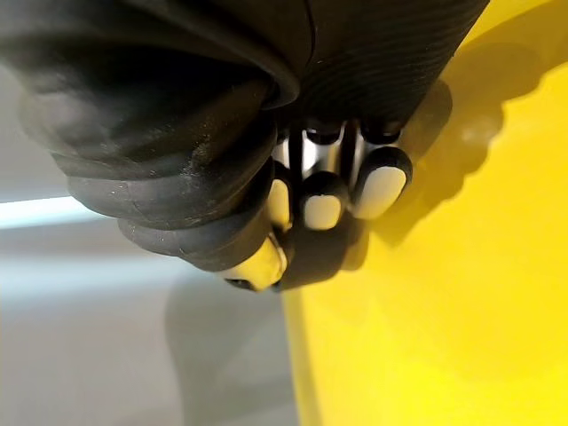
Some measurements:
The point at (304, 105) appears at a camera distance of 0.087m.
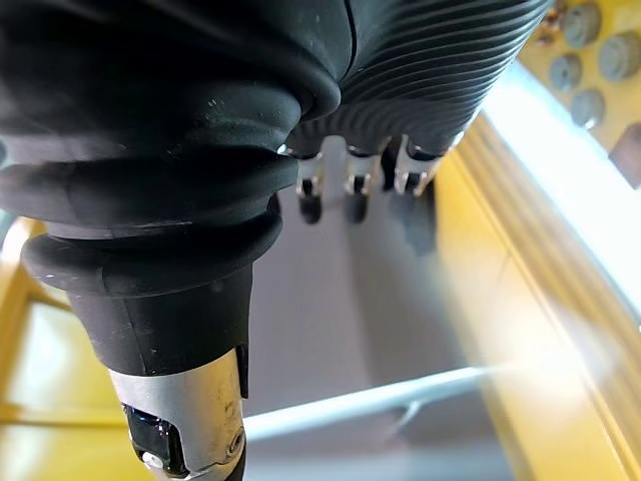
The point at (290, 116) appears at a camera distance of 0.062m.
